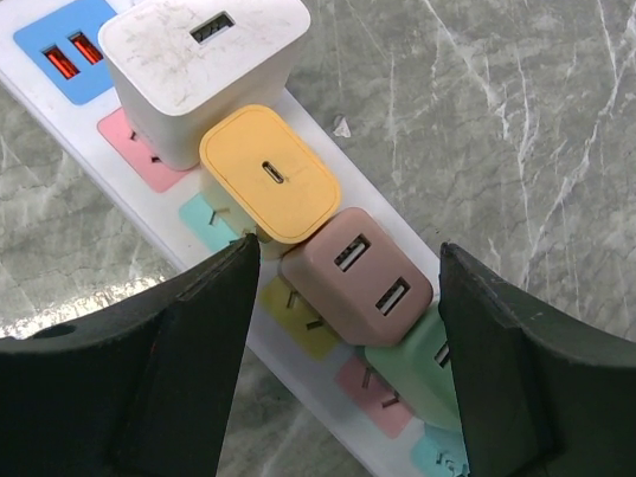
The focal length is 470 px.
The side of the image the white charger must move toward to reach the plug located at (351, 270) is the right.
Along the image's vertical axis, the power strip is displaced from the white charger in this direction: down.
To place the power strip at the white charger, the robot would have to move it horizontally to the left in the image.
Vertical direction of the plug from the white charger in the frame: down
